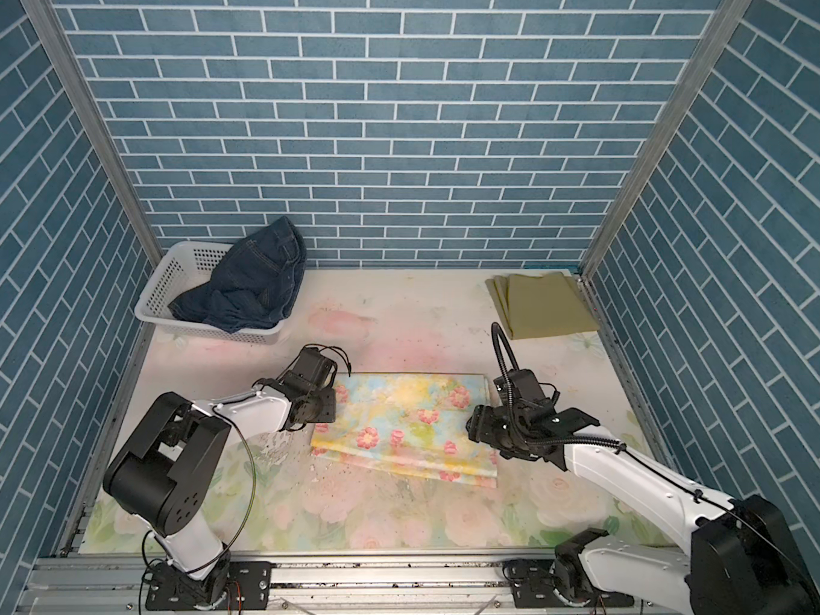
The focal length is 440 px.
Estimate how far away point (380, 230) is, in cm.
117.8
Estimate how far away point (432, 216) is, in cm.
114.2
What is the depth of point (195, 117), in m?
0.941
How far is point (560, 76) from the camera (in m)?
0.879
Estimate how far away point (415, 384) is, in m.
0.979
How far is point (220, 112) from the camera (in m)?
0.933
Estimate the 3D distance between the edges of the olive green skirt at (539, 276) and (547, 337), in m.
0.187
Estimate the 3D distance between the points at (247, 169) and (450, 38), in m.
0.512
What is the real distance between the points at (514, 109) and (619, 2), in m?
0.233
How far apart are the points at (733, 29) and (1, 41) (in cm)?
124.4
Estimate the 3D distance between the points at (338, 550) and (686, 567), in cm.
53.6
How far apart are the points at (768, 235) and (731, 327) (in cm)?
17.0
